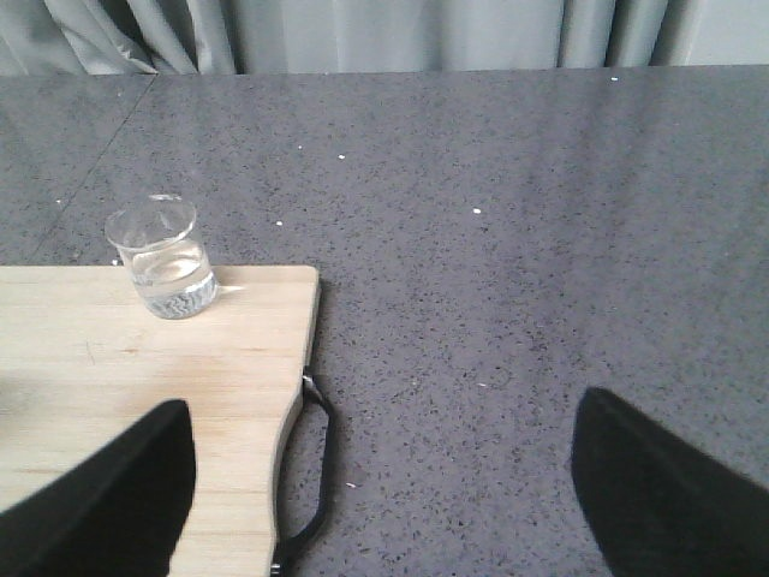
Where does the wooden board at (89, 361) sit, left or right, with respect to the gripper?
Left, I think.

For alignment with the black handle at (286, 549), what lateral step should the arm take? A rough figure will do.
Should be 45 mm left.

What's the approach distance from the fingertips to the black handle at (286, 549)? A rough figure will do.
106 mm forward.

Would the gripper still be short of the wooden board at (89, 361) after advancing 300 mm in the direction it points? (Y/N)
N

